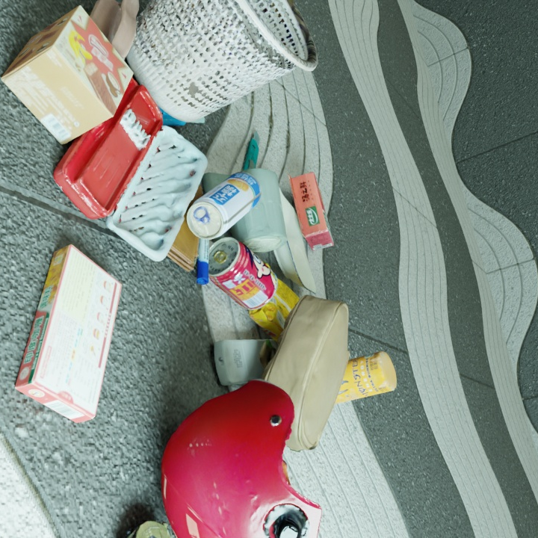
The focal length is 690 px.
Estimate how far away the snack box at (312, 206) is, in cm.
120.8
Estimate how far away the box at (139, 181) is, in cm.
80.1
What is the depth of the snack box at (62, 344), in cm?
65.6
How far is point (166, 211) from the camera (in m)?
0.853
